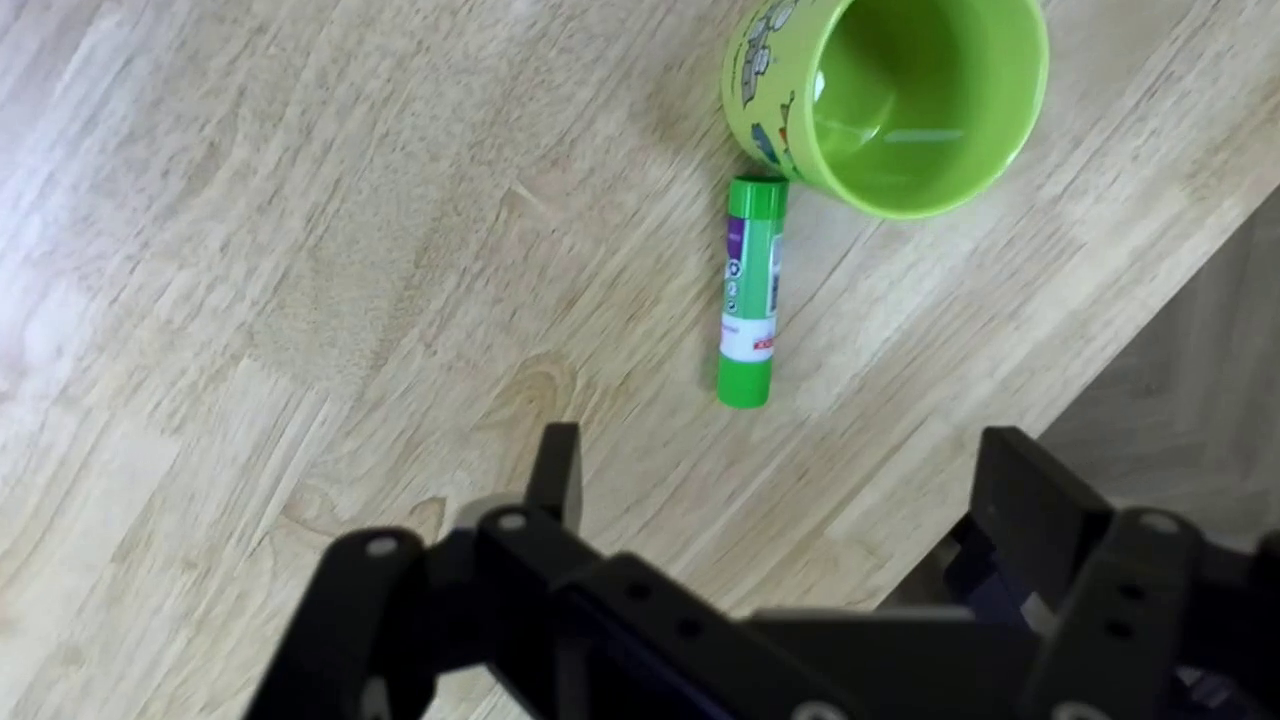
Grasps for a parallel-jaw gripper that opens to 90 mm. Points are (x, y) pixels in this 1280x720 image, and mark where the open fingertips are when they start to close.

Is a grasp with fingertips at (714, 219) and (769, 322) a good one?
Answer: No

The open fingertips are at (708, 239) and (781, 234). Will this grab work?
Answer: No

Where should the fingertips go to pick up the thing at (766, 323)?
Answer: [[697, 291], [786, 286]]

